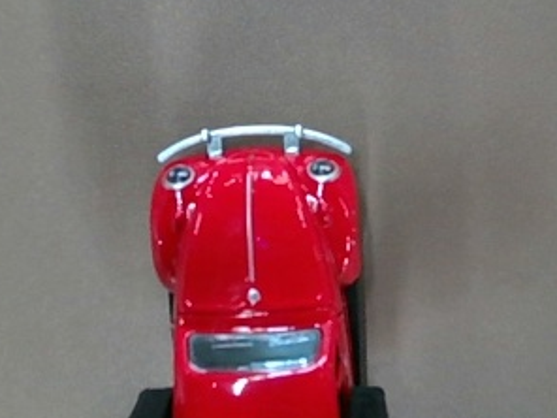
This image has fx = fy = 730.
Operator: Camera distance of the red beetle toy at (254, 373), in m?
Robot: Roughly 0.141 m from the viewpoint.
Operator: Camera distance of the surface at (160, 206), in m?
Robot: Roughly 0.148 m from the viewpoint.
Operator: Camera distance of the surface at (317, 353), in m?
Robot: Roughly 0.142 m from the viewpoint.
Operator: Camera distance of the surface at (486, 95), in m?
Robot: Roughly 0.161 m from the viewpoint.
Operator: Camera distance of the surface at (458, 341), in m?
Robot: Roughly 0.173 m from the viewpoint.
